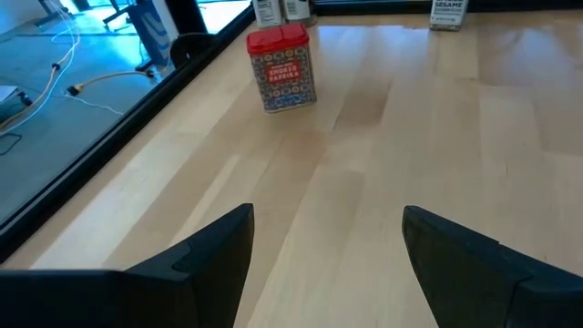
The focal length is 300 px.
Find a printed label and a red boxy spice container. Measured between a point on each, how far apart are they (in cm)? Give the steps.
Printed label: pixel (284, 72), depth ≈ 32.0 cm
Red boxy spice container: pixel (278, 45), depth ≈ 30.1 cm
Offset in the image plane ≈ 2.3 cm
Depth offset = 32.0 − 30.1 = 1.9 cm
Distance = √(offset in the image plane² + depth offset²) = √(2.3² + 1.9²) = 3.0 cm
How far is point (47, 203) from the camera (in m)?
0.29
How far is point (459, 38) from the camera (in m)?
0.40
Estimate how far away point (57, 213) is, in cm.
29.5
